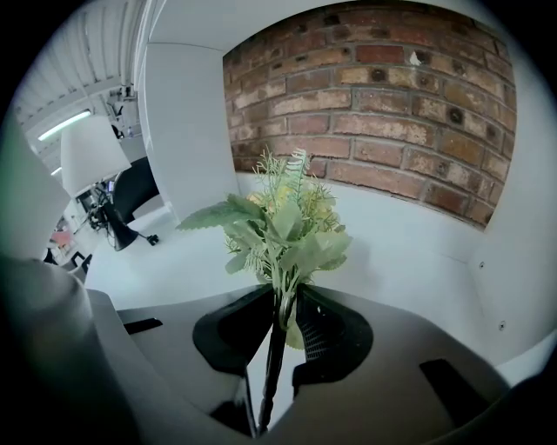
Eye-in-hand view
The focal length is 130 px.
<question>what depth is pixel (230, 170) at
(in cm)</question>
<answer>40.3 cm</answer>
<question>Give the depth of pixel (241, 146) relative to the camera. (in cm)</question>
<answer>46.1 cm</answer>
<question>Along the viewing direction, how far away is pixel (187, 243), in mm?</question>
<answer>251 mm</answer>
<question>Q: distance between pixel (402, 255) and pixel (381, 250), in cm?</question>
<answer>3.7 cm</answer>
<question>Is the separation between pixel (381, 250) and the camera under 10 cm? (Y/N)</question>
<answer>N</answer>
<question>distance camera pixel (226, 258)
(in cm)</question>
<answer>22.4 cm</answer>
